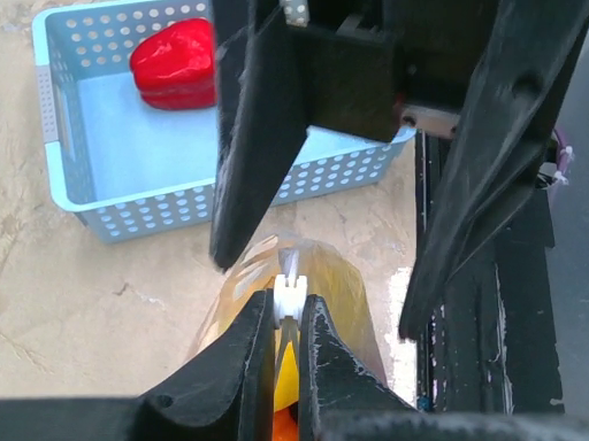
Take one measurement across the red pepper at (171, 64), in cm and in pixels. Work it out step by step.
Physical size ≈ 7.7 cm
Edge pixels: (170, 25), (174, 109)
Size in the image = sqrt((174 - 170)^2 + (109 - 25)^2) = 84 px
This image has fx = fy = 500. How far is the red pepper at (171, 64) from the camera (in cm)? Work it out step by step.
Depth = focal length * physical size / size in the image = 500 * 7.7 / 84 = 45.8 cm
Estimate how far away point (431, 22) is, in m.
0.157
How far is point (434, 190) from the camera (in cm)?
50.1
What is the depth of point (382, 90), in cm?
18.1
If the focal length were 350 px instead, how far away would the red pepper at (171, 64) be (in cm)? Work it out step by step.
Depth = focal length * physical size / size in the image = 350 * 7.7 / 84 = 32.1 cm
